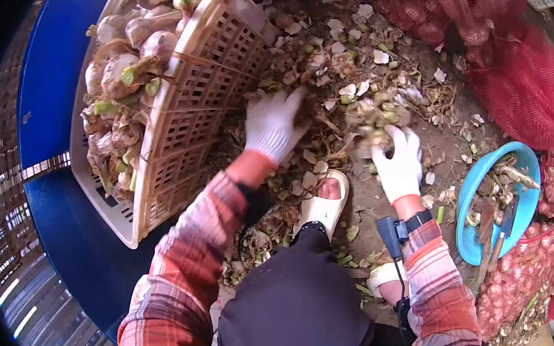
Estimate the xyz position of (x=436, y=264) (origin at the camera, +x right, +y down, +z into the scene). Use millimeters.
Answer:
(239, 136, 226)

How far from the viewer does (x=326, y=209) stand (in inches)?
17.44

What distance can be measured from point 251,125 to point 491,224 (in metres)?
0.677

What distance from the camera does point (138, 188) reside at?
0.945 feet

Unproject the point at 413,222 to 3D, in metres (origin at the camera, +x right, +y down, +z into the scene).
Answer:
(0.215, 0.077, 0.276)

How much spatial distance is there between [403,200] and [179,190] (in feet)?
1.540

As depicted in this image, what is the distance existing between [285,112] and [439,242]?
332 millimetres

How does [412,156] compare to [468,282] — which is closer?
[412,156]

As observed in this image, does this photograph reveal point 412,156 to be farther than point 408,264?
Yes

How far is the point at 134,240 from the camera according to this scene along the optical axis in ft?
1.105

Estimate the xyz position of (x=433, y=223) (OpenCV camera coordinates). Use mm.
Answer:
(244, 77, 256)

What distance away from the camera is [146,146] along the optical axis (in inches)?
10.04

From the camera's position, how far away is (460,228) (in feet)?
1.078

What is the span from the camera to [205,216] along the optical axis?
0.926 feet

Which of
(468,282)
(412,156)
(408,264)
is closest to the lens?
(408,264)

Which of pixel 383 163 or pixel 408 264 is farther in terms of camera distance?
pixel 383 163

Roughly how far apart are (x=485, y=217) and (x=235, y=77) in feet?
2.369

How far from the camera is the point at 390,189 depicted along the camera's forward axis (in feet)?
1.096

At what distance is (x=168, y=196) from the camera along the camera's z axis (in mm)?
420

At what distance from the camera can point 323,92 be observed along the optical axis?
0.438 meters

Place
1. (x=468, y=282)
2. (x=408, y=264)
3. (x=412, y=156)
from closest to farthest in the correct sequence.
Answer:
1. (x=408, y=264)
2. (x=412, y=156)
3. (x=468, y=282)

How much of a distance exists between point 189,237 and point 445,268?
37.9 cm

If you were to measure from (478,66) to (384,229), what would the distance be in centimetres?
45.5
